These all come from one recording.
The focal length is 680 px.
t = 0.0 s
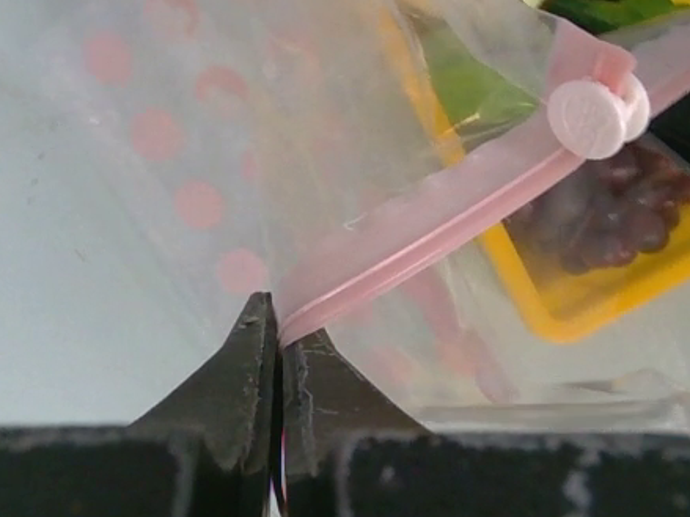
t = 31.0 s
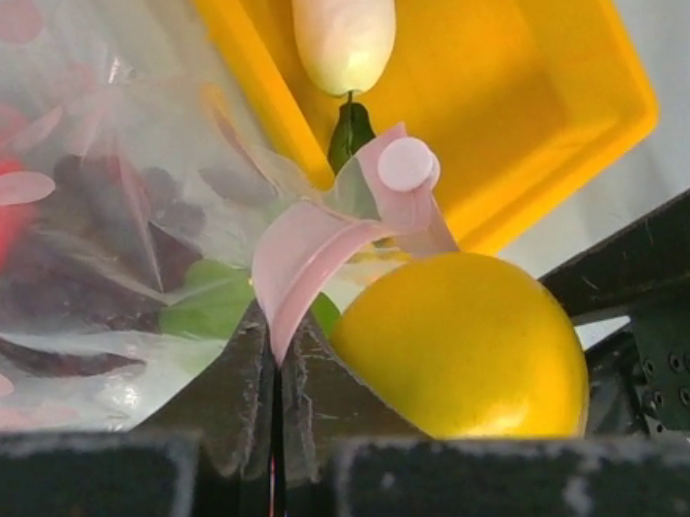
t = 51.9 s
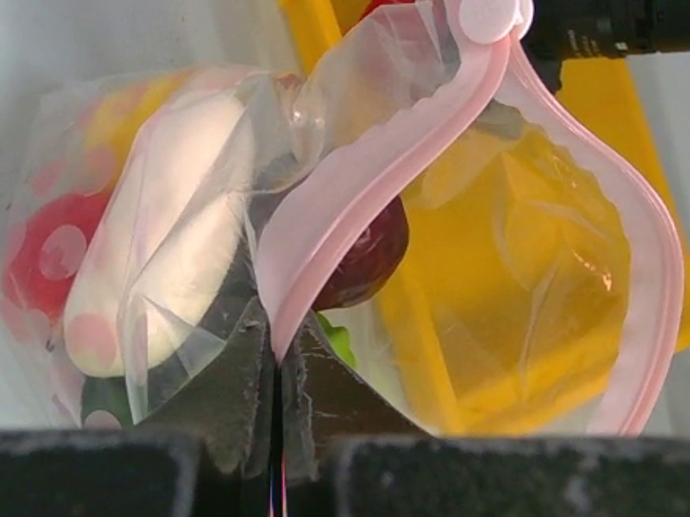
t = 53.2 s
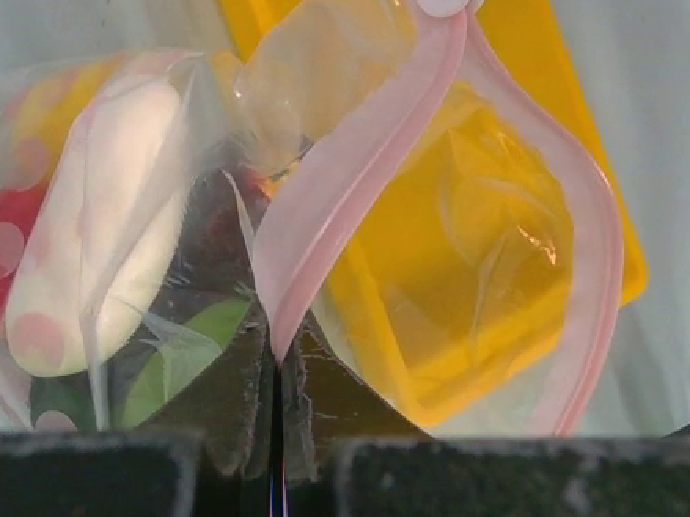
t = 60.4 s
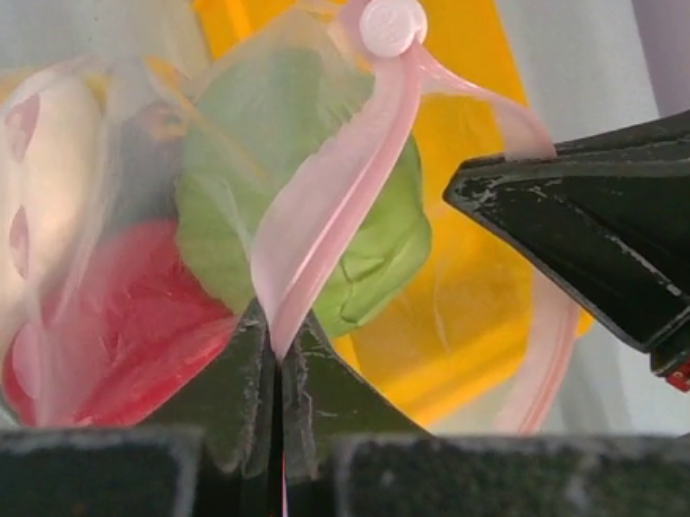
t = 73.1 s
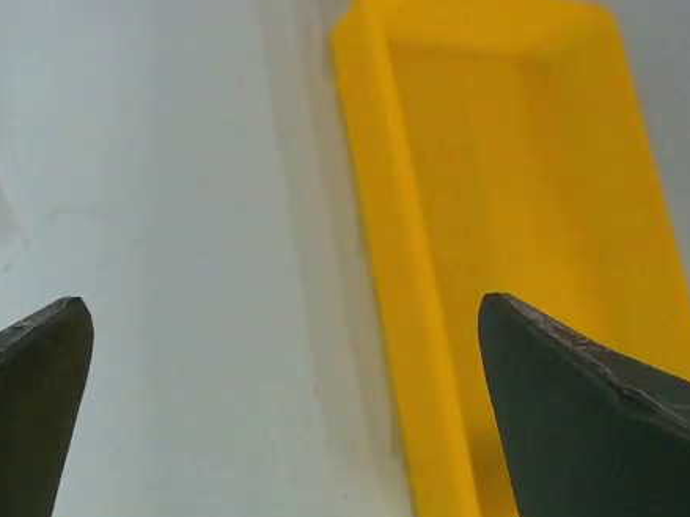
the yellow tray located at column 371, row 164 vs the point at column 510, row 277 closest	yellow tray located at column 371, row 164
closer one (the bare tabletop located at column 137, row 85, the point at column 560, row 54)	bare tabletop located at column 137, row 85
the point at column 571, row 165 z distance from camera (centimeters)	56.1
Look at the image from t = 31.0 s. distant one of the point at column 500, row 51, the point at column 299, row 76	point at column 500, row 51
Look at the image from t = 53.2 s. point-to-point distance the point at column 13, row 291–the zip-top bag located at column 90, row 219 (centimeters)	4.8
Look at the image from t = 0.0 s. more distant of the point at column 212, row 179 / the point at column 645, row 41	point at column 212, row 179
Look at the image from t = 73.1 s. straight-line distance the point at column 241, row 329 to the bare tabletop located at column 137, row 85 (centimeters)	15.1
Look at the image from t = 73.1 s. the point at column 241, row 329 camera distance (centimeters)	38.0
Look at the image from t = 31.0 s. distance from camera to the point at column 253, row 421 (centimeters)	8.3
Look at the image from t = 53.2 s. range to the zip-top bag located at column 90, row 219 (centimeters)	25.2
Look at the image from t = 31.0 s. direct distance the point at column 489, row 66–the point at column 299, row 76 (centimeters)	14.5
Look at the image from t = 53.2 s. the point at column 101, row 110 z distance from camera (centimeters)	24.9
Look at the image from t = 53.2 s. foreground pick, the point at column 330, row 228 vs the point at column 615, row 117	point at column 330, row 228
